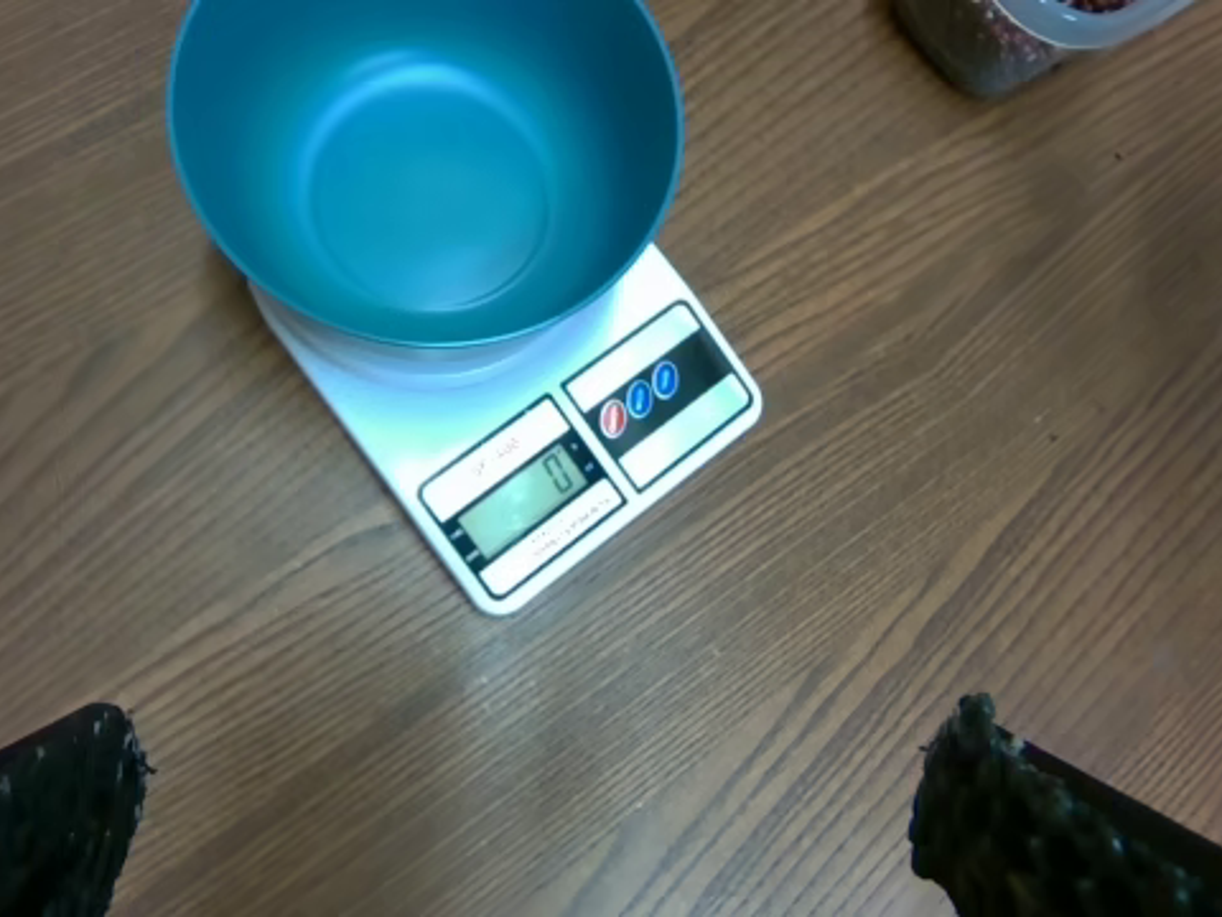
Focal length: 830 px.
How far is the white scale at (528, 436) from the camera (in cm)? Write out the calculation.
Physical span: about 14.9 cm
Edge pixels: (372, 461), (658, 252)
Apparent span = sqrt((658 - 372)^2 + (461 - 252)^2) = 354 px
Distance = focal length * physical span / apparent span = 830 * 14.9 / 354 = 34.9 cm
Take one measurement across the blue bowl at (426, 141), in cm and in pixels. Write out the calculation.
Physical span: about 15.7 cm
Edge pixels: (182, 173), (678, 173)
Apparent span = 678 - 182 = 496 px
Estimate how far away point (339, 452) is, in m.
0.34
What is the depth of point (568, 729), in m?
0.33
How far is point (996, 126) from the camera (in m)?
0.42
